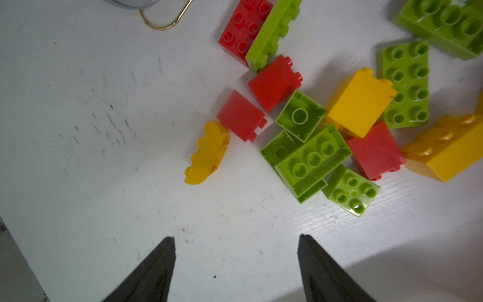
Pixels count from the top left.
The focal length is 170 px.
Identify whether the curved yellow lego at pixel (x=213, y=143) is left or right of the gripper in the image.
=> left
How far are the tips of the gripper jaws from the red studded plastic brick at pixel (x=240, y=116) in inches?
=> roughly 4.2 in
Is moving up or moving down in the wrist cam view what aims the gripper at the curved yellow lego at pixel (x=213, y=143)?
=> up
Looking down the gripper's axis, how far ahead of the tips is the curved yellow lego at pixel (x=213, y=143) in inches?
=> roughly 3.2 in
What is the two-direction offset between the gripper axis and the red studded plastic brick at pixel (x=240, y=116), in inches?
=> 0.2 in right, then 1.6 in up
